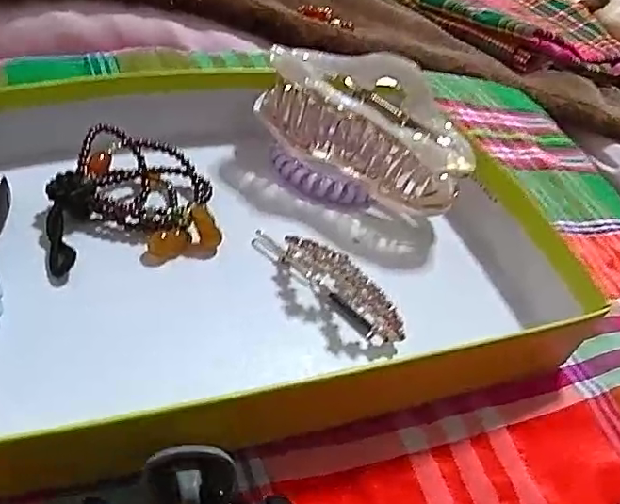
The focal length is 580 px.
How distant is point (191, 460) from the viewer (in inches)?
4.54

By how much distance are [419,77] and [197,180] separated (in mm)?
101

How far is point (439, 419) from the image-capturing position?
0.172 m

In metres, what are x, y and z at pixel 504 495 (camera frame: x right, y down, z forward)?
(0.062, 0.070, 0.158)

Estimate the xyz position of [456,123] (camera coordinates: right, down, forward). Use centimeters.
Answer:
(8.8, -7.7, 33.1)

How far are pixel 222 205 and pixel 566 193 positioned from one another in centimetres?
20.6

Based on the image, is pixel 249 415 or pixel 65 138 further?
pixel 65 138

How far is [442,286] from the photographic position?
0.217 meters

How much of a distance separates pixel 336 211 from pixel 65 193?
0.104m

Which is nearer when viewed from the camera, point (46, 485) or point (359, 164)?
point (46, 485)

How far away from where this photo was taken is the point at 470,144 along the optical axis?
247 millimetres

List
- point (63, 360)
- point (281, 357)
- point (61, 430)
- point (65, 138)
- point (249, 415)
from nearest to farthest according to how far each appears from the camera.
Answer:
point (61, 430), point (249, 415), point (63, 360), point (281, 357), point (65, 138)

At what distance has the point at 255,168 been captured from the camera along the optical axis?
0.791 feet

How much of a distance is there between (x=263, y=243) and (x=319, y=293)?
28 mm

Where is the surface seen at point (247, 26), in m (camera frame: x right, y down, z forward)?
(-0.040, -0.175, 0.423)

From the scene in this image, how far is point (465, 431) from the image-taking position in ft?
0.564

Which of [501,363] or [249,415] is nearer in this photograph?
[249,415]

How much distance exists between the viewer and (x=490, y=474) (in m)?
0.163

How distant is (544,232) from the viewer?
216 mm

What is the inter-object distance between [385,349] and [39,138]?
15.5cm

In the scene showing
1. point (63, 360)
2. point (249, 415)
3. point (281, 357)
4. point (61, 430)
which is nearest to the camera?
point (61, 430)

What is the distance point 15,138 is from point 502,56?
54.4cm

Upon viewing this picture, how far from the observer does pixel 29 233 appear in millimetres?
185
